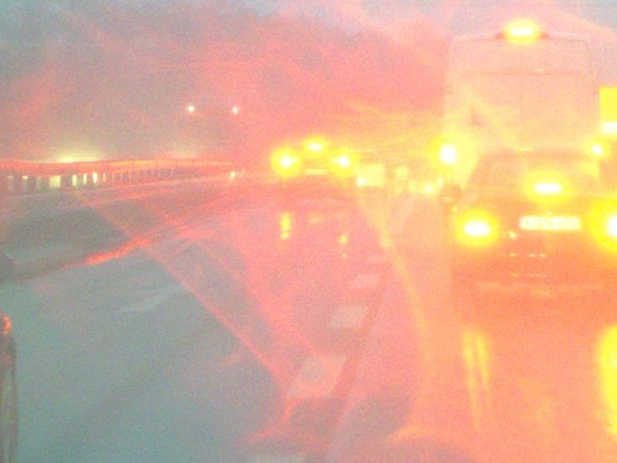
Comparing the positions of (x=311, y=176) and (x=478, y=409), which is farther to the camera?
(x=311, y=176)

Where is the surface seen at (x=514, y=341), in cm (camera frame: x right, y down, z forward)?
(173, 91, 2410)

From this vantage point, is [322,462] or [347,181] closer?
[322,462]

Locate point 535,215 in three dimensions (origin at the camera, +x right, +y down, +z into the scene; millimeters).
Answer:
(1909, -131, 24056)

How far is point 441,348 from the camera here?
24072 millimetres

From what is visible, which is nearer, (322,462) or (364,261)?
(322,462)

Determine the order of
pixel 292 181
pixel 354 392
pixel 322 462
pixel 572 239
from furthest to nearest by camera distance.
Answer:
pixel 292 181, pixel 572 239, pixel 354 392, pixel 322 462

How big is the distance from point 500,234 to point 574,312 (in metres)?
0.98

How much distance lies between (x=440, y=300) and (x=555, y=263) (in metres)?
1.01

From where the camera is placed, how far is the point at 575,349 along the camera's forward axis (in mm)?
23971

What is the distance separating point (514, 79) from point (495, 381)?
10.5 metres

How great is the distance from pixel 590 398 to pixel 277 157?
137 ft

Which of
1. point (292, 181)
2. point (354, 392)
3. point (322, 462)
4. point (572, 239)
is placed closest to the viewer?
point (322, 462)

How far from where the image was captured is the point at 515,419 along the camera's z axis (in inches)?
944

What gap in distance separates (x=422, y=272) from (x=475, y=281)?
1.53ft

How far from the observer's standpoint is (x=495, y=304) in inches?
947

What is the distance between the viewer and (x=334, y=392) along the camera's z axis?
16.8 metres

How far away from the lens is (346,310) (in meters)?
24.3

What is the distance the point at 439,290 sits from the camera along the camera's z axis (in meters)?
24.1

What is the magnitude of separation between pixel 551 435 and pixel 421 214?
215 centimetres

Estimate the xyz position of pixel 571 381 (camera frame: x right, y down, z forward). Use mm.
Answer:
(2209, 1252, 24058)

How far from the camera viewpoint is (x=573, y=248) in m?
24.0

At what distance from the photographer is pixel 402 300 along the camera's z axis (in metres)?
24.1
